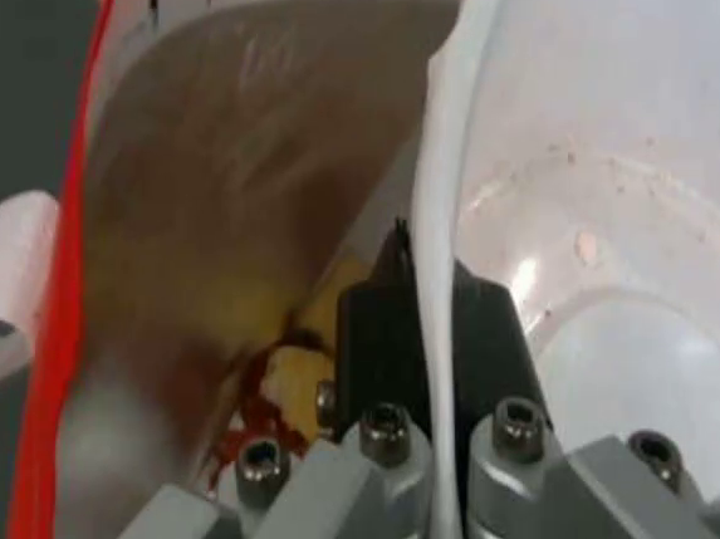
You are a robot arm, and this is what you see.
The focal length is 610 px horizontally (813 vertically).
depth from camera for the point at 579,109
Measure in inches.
8 in
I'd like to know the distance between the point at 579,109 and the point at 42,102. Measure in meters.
0.39 m
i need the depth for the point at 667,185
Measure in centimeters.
22 cm
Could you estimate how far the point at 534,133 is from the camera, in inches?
8 in
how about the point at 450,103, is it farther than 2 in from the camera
yep
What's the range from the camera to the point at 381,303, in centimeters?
13 cm
